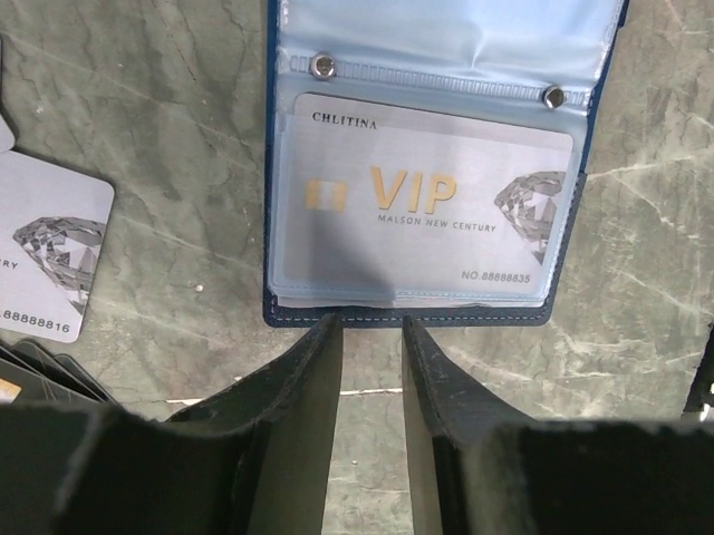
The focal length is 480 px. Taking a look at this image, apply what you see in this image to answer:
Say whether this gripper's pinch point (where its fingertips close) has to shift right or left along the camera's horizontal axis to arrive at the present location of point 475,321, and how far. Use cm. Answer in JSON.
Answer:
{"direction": "right", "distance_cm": 3.8}

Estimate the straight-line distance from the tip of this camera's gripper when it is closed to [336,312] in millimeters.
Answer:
14

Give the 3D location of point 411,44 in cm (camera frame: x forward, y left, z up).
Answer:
(13.2, -1.5, 6.2)

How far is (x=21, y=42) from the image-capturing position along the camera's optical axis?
128 millimetres

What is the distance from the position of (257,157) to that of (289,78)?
25 millimetres

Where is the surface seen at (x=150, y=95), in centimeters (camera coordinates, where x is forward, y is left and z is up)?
(13.6, 5.6, 4.7)

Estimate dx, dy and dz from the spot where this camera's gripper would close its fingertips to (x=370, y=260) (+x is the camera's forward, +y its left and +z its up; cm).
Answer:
(0.1, 0.0, 2.1)

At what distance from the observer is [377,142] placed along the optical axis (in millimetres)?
138

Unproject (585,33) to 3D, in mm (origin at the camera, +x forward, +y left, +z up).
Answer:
(134, -66, 67)

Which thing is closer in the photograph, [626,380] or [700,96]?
[700,96]

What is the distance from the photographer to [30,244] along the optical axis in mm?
144

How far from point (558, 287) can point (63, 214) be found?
164 millimetres

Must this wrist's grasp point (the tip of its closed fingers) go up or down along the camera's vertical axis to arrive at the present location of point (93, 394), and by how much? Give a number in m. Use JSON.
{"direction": "down", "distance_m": 0.024}

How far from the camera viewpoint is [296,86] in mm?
132

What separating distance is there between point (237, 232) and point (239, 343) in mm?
39

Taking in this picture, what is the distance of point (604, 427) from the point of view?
0.106ft

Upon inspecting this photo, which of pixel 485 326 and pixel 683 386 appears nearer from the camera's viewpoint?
pixel 485 326

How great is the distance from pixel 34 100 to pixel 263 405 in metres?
0.109

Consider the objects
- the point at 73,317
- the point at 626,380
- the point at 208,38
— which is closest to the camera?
the point at 208,38

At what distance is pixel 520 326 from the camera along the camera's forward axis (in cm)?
17.9

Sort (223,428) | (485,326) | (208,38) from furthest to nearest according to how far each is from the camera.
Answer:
1. (485,326)
2. (208,38)
3. (223,428)

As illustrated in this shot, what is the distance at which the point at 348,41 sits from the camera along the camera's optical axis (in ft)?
0.427

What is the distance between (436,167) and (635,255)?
9.2 cm

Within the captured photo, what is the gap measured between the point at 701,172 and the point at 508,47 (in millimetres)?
93

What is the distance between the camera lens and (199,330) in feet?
0.534

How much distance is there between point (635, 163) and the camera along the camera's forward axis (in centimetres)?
16.2
